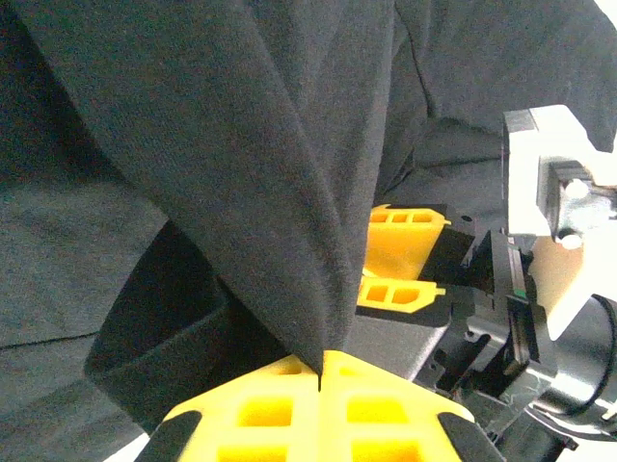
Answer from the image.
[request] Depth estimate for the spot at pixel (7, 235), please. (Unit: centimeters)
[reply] It's roughly 12.1cm from the lens.
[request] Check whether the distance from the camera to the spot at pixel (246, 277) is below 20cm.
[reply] yes
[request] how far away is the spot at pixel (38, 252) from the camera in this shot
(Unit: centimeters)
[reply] About 12.8cm from the camera.
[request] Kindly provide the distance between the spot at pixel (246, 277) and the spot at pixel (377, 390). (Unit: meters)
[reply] Around 0.035m, point to point.
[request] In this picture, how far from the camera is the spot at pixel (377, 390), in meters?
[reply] That's 0.071m.
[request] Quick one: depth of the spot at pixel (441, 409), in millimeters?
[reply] Somewhere near 64mm.
